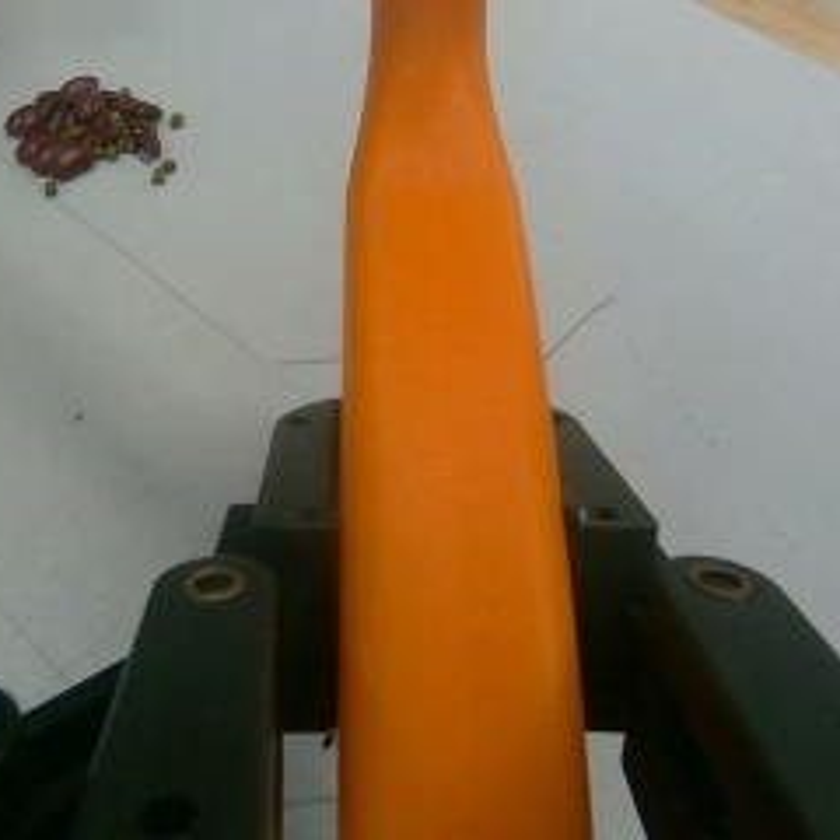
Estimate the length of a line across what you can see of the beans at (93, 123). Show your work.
Real size ≈ 4.7 cm
Edges: (19, 143), (154, 107)
Size in pixels = √((154 − 19)² + (143 − 107)²) = 140 px
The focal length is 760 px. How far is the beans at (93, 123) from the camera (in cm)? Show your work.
Depth = focal length × real size / size in pixels = 760 × 4.7 / 140 = 25.5 cm
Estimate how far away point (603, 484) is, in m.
0.086
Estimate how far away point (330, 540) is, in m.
0.078
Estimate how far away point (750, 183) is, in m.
0.287
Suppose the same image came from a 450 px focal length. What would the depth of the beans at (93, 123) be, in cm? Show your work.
Depth = focal length × real size / size in pixels = 450 × 4.7 / 140 = 15.1 cm
